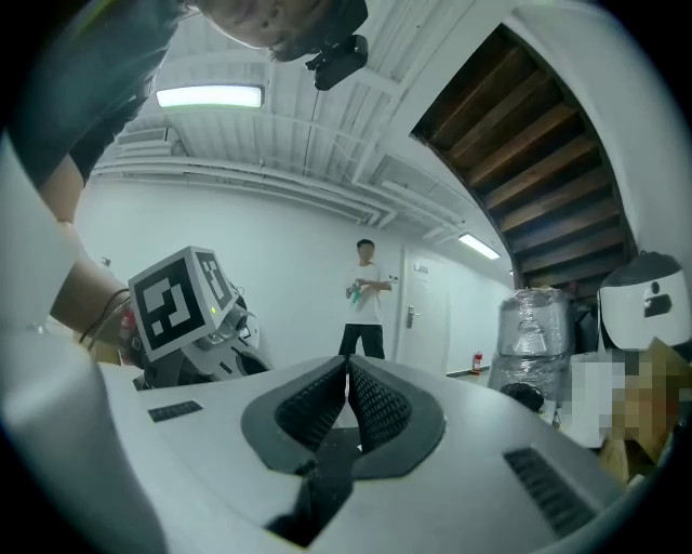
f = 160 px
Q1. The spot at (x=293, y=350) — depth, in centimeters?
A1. 167.1cm.

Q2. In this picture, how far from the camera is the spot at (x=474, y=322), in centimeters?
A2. Somewhere near 245.3cm.

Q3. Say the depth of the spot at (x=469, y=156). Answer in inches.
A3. 38.0in.

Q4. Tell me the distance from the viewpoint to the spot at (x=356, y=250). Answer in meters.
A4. Around 2.097m.

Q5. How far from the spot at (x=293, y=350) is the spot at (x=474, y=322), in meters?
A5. ~2.973m

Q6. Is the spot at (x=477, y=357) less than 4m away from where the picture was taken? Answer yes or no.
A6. yes

